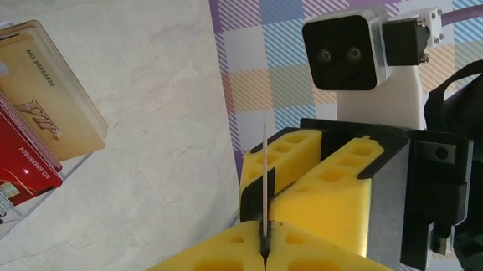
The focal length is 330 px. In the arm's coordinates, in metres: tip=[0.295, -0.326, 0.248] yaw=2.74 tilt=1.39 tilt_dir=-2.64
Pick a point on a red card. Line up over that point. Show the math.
Red card: at (24, 166)
Going straight down, the gripper lands: left of the image
Error right in the image ≈ 0.048 m
Error up in the image ≈ 0.048 m
Image right, in the arm's axes = (cos(yaw), sin(yaw)) = (cos(2.74), sin(2.74)) = (-0.920, 0.391)
Image up, in the arm's axes = (-sin(yaw), cos(yaw)) = (-0.391, -0.920)
Move = error right × image right + error up × image up = 0.048 × (-0.920, 0.391) + 0.048 × (-0.391, -0.920) = (-0.063, -0.025) m
New position = tip + move = (0.295, -0.326) + (-0.063, -0.025) = (0.232, -0.351) m
Length of the move = √((-0.063)² + (-0.025)²) = 0.068 m
Lined up already (within 0.02 m)? 0.068 ≥ 0.02, so no
